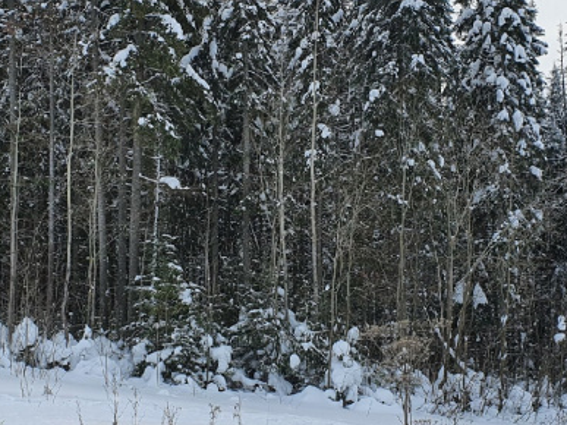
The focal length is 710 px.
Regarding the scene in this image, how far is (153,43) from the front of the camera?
1989 centimetres

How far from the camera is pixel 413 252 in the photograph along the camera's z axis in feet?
77.3

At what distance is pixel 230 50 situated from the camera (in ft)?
75.4

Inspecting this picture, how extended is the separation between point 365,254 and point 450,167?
4034mm

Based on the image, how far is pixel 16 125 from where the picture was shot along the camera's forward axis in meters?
20.4

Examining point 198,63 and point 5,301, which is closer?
point 198,63

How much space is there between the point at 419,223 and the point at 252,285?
6168mm

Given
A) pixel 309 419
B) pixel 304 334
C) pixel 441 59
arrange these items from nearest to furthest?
1. pixel 309 419
2. pixel 304 334
3. pixel 441 59

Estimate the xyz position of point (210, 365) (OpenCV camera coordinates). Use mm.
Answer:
(-1845, 3813, 17952)

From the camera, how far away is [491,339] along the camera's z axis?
24.2 m

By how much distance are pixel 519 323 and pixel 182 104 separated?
13743mm

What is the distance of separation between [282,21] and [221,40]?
7.12 metres

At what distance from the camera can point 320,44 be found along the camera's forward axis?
23798 mm

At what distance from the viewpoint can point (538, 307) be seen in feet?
98.5

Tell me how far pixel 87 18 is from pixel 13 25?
236 cm

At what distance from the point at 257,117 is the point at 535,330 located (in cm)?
1433

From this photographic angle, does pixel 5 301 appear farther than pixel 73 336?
Yes

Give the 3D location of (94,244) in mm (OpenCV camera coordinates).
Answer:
(-6387, 1058, 23818)

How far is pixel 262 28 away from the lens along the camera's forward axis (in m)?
23.5

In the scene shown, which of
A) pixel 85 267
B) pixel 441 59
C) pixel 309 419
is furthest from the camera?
pixel 85 267

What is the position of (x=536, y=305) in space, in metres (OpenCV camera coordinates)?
(10.30, 3.76, 29.84)

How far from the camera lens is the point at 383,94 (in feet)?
73.7
